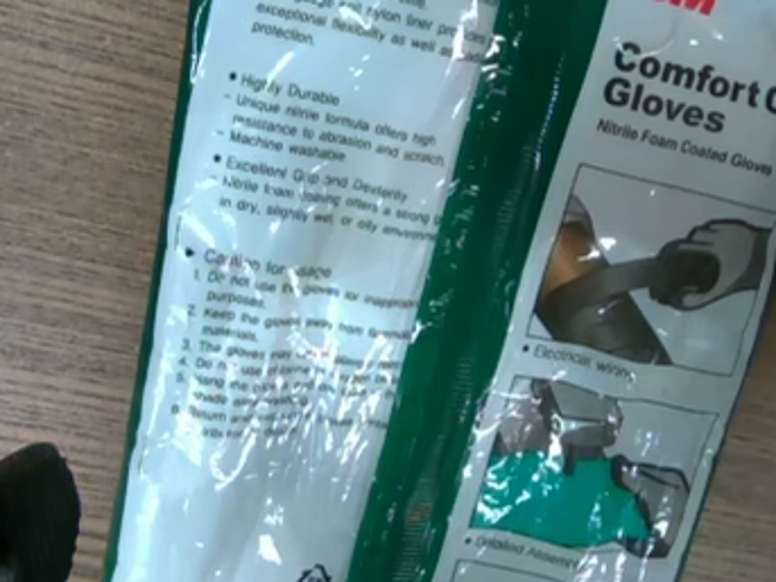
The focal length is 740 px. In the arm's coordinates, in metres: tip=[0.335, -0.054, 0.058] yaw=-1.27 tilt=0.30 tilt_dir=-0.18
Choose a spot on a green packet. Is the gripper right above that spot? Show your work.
Green packet: pixel (535, 5)
Spot straight below the gripper: (415, 335)
Error right in the picture ≈ 0.022 m
Error up in the picture ≈ 0.065 m
Picture right, in the arm's axes = (cos(yaw), sin(yaw)) = (cos(-1.27), sin(-1.27)) = (0.296, -0.955)
Picture up, in the arm's axes = (-sin(yaw), cos(yaw)) = (0.955, 0.296)
Move = error right × picture right + error up × picture up = 0.022 × (0.296, -0.955) + 0.065 × (0.955, 0.296) = (0.069, -0.002) m
Goal = tip + move = (0.335, -0.054) + (0.069, -0.002) = (0.404, -0.056) m
Length of the move = √(0.069² + (-0.002)²) = 0.069 m
Lined up (within 0.02 m)? 0.069 ≥ 0.02, so no
